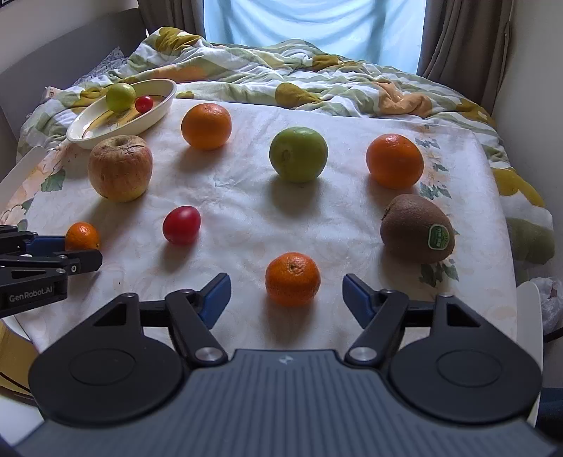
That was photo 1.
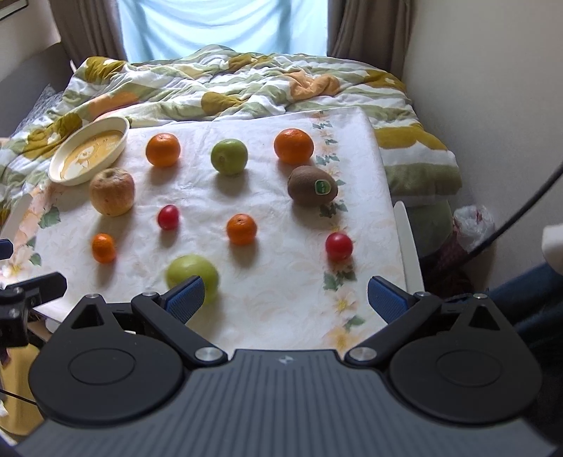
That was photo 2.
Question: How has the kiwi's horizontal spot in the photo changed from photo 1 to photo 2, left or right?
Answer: left

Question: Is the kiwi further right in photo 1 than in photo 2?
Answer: yes

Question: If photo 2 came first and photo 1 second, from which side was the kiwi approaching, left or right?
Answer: left

